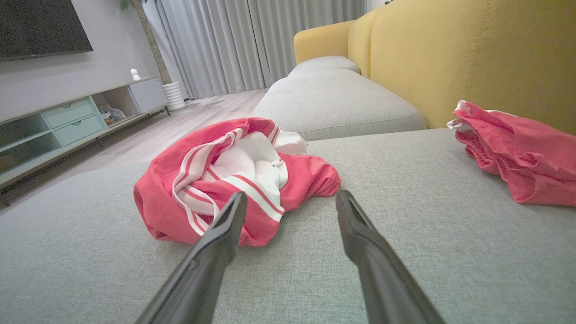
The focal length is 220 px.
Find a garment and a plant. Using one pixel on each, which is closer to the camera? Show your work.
Garment: at (239, 155), depth ≈ 23.2 cm
Plant: at (153, 41), depth ≈ 284.2 cm
Compare the depths: 23.2 < 284.2
Closer to the camera: garment
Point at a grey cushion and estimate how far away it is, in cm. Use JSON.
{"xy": [325, 105], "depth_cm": 69.9}
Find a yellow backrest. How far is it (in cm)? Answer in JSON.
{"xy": [483, 52], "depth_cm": 44.3}
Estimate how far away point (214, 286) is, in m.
0.070
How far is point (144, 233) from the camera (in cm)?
26.1
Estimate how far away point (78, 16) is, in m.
2.049
